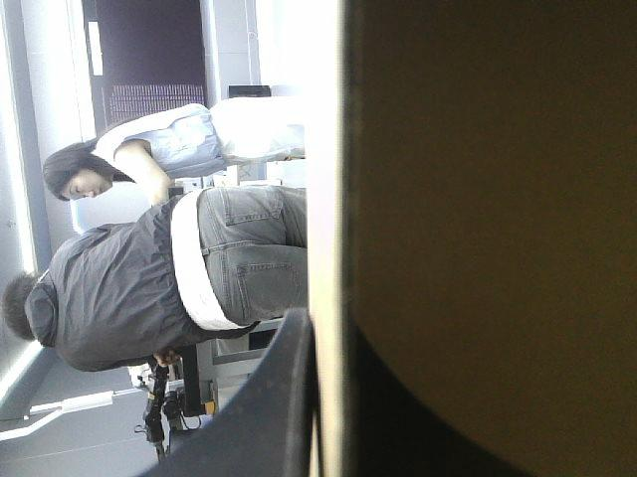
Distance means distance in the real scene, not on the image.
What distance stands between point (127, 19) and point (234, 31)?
0.732 metres

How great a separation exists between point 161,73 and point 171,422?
7.909 feet

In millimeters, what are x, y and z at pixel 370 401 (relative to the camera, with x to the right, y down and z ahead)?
(9, 29, 76)

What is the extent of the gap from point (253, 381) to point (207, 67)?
149.51 inches

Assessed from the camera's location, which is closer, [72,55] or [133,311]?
[133,311]

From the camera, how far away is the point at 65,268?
4.115 ft

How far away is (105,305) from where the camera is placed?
1234mm

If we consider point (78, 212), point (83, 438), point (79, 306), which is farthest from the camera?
point (78, 212)

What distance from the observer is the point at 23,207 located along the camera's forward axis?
3601 mm

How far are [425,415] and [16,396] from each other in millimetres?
4171

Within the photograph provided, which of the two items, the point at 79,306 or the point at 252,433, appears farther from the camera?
the point at 79,306

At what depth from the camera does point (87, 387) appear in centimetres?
345.3

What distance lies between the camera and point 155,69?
11.557ft

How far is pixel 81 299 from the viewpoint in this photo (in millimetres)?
1236

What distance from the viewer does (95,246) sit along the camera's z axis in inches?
50.29

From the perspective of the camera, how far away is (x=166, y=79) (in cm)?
354.8

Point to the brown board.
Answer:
[478,199]

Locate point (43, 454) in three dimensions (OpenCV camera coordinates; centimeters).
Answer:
(-157.5, 140.1, 288.4)
